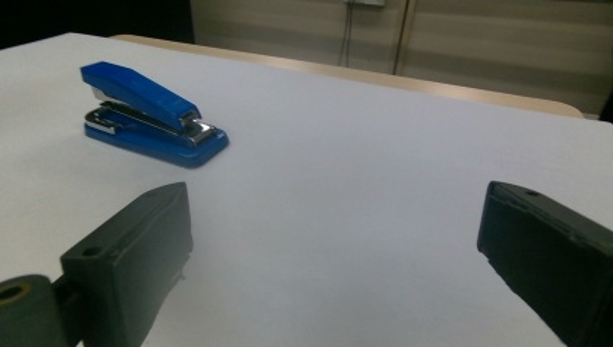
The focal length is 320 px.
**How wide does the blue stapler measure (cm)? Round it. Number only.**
6

